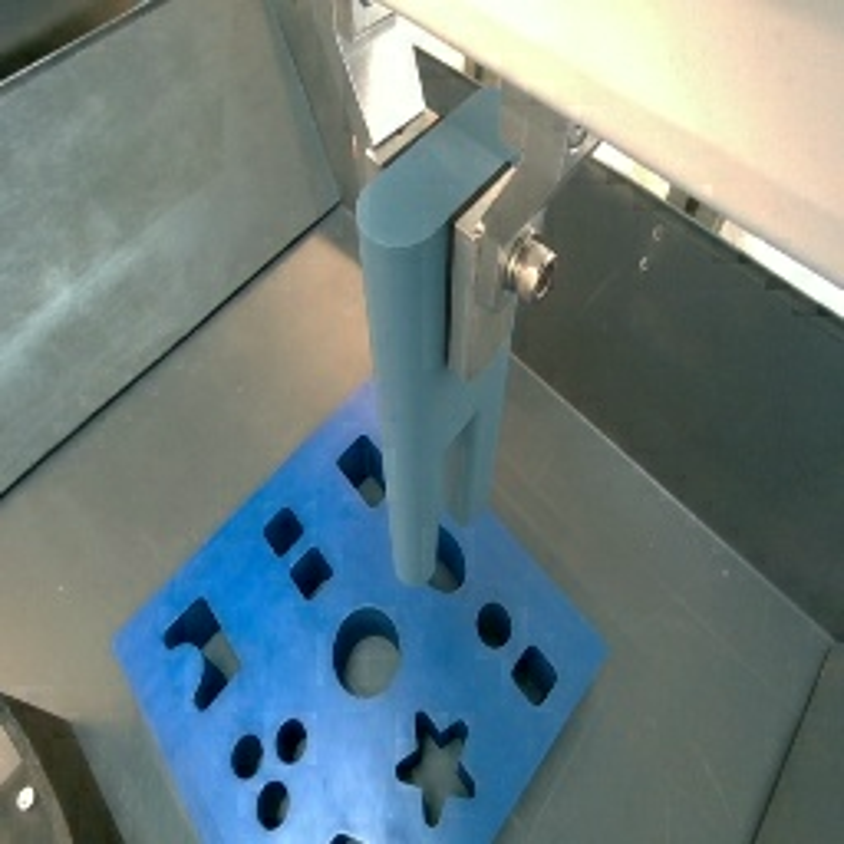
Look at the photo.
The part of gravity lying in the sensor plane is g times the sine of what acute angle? Roughly 34 deg
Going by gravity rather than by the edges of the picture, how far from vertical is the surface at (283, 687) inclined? Roughly 89 deg
